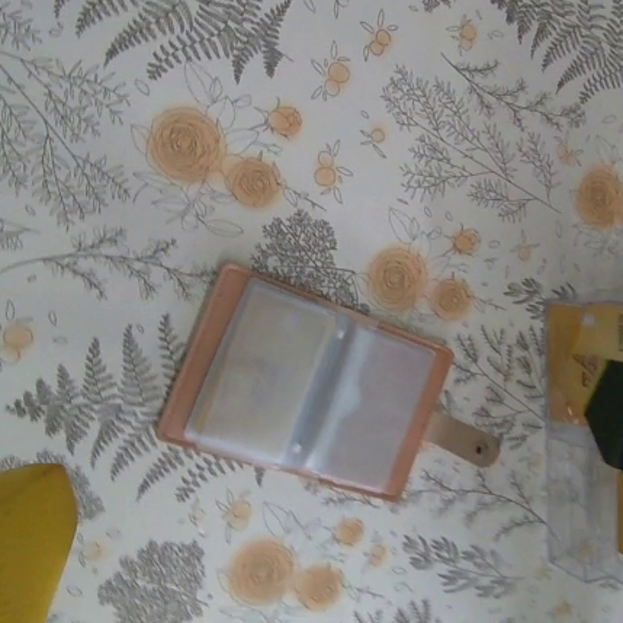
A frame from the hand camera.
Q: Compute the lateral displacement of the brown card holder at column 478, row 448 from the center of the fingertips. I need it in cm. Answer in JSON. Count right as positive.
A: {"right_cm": 8.1}
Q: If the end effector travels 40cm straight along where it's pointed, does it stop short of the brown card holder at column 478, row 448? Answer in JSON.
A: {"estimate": false}
